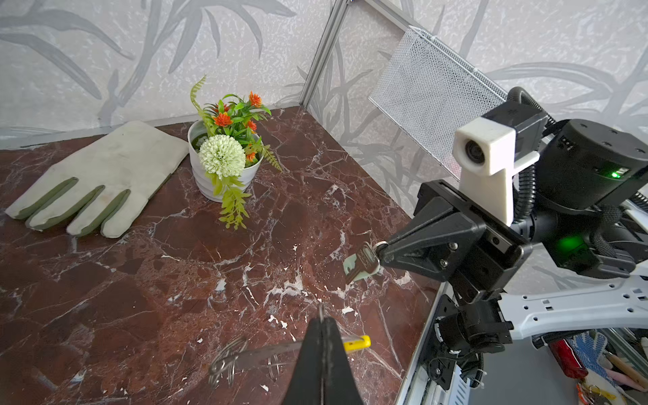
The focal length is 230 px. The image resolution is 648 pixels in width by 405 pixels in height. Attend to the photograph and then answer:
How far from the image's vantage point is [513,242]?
0.182 meters

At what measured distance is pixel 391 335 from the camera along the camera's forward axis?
1.534 ft

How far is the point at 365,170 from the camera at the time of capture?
858 millimetres

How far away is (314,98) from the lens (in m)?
0.888

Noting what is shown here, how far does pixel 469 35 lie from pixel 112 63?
0.778 m

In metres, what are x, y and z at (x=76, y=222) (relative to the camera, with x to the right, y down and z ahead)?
(-0.362, 0.029, 0.333)

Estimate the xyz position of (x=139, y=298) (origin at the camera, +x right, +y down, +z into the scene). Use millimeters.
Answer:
(-265, 132, 328)

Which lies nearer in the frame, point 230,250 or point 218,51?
point 230,250

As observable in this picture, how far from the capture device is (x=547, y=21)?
0.476 metres

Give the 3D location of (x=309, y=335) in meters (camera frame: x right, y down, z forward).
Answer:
(-0.005, 0.045, 0.081)

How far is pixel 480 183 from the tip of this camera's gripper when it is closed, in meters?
0.182

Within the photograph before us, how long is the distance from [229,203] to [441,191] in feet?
0.970

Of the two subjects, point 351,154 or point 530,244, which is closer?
point 530,244

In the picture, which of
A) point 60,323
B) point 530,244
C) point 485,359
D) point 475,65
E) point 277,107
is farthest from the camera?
point 277,107

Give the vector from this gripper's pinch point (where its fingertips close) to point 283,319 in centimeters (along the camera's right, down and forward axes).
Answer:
(-6.8, 14.2, 30.2)

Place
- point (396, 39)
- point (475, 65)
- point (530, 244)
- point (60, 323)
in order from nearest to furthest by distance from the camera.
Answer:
point (530, 244), point (60, 323), point (475, 65), point (396, 39)

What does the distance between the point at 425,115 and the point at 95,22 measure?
72.4cm

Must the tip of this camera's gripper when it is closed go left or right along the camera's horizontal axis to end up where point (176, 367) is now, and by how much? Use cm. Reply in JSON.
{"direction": "left", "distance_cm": 19.6}

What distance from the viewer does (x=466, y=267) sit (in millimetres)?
209

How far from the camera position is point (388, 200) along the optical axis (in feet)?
2.438

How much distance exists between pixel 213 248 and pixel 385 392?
388mm

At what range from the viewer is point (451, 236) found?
0.617 ft

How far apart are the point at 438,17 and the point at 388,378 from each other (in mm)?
782

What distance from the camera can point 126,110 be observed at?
0.490 m

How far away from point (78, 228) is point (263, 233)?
27.4 centimetres

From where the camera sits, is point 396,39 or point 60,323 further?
point 396,39

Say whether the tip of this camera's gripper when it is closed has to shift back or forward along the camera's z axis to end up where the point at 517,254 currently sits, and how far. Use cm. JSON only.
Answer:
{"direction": "forward", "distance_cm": 8.0}
